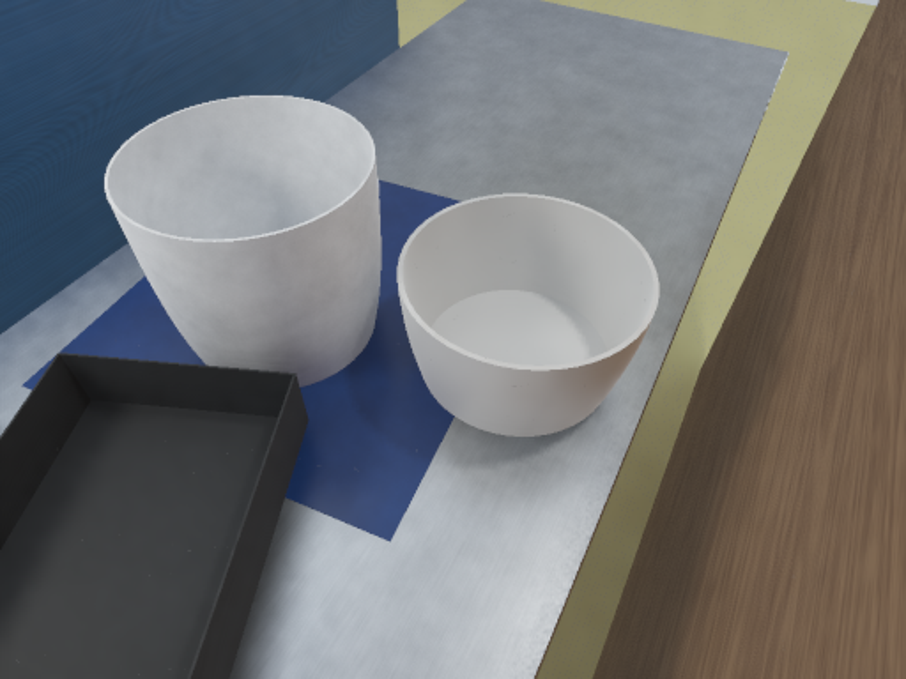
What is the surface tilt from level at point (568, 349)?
About 0°
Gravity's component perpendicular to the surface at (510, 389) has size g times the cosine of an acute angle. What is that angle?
About 85°
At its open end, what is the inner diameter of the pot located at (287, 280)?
About 23 centimetres
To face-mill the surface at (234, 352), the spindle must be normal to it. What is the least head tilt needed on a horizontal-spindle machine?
About 6°
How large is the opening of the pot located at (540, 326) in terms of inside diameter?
About 24 centimetres
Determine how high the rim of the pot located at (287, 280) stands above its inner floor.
About 21 centimetres
